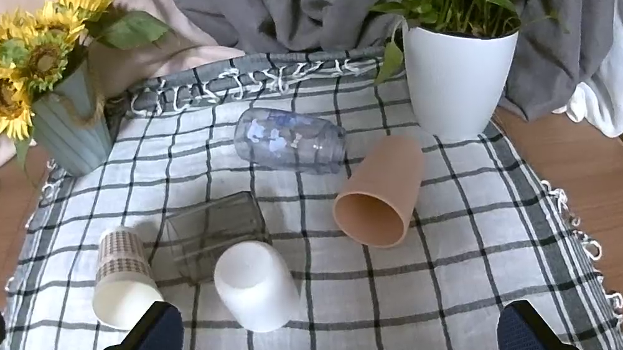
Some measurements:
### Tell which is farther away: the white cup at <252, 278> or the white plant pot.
white plant pot

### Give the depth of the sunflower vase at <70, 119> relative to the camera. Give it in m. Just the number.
0.429

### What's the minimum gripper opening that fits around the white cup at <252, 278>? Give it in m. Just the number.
0.063

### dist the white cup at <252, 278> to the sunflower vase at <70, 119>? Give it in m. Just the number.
0.372

